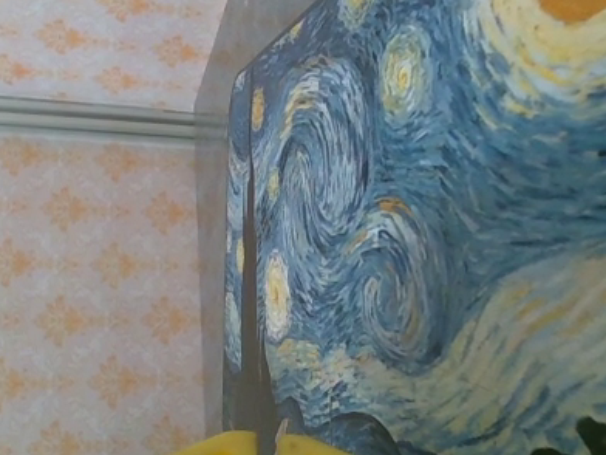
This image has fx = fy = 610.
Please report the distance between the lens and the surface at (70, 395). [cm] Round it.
67 cm.

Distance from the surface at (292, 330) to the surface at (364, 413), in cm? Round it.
4 cm.

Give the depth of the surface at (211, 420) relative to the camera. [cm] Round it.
61 cm.

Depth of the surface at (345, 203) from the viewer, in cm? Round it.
12 cm.

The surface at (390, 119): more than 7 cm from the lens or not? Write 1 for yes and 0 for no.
1

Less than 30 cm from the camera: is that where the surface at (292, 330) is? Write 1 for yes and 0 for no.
1

